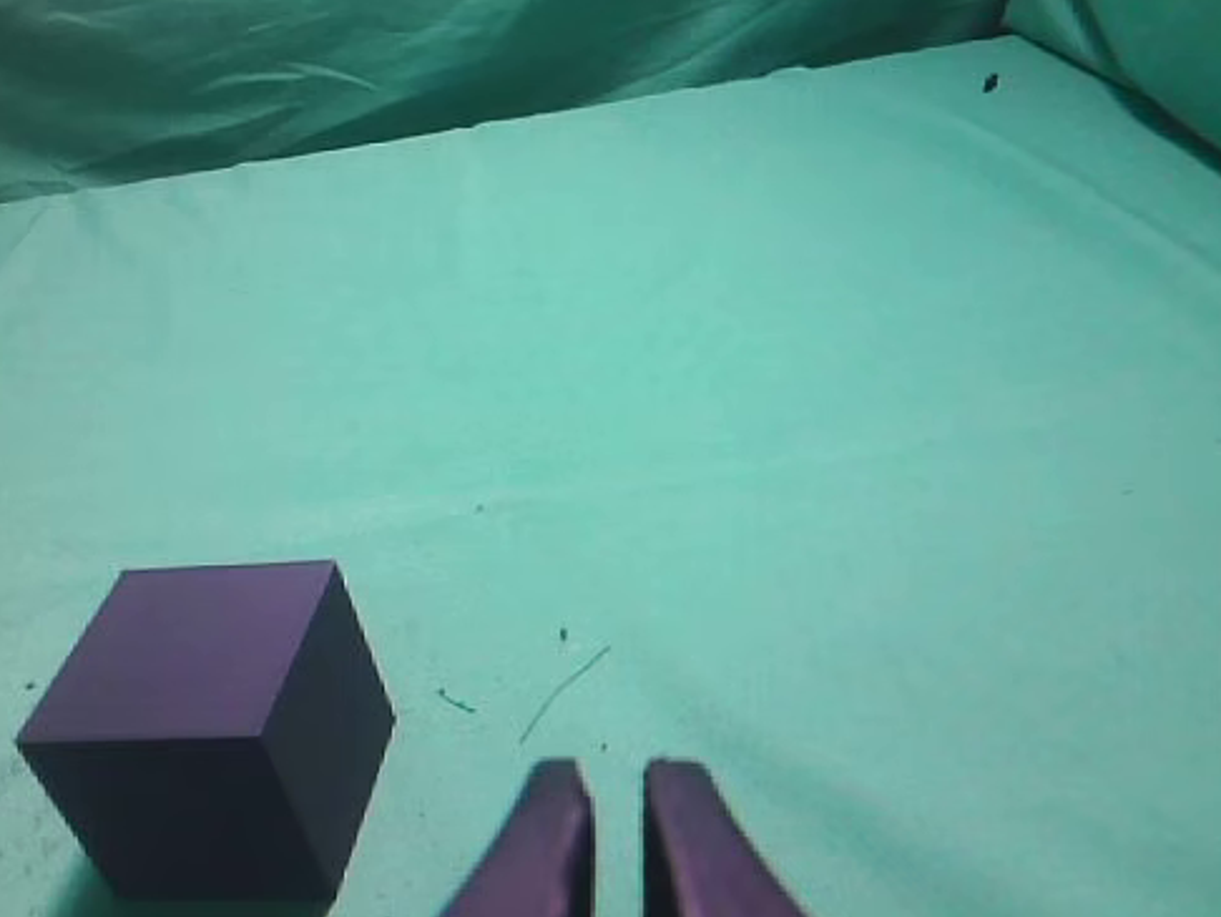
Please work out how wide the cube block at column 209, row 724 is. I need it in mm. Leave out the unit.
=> 87
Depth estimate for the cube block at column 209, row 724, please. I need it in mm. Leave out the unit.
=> 246
